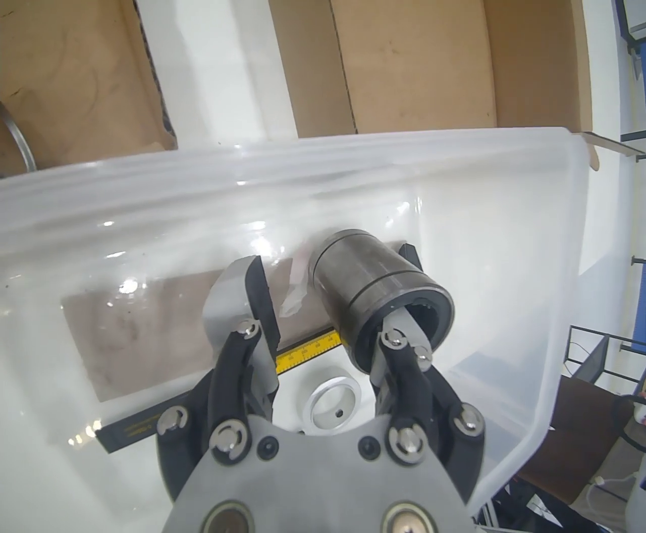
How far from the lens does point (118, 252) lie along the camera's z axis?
0.377 ft

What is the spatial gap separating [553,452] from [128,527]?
3.639ft

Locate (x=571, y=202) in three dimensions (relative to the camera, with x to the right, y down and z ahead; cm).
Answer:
(12.7, -3.8, 11.2)

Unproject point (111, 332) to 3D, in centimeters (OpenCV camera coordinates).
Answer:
(-10.7, 2.9, 12.0)

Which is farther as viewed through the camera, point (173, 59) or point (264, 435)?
point (173, 59)

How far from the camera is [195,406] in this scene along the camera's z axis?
76 mm

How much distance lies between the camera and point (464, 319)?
0.248 m

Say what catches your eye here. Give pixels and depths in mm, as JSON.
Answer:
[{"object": "dark steel cylinder", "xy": [376, 298], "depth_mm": 104}, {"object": "silver disc", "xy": [333, 406], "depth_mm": 192}]

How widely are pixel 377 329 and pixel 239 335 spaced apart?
5.9 cm

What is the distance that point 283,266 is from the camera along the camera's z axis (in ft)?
0.504

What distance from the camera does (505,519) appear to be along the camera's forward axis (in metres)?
1.705

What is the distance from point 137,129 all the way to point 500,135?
15.4 cm

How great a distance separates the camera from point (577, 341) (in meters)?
1.968

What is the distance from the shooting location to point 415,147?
65 millimetres

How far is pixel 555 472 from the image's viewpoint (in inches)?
25.76

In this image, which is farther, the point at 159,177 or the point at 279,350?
the point at 279,350

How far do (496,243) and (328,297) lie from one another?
0.225 m
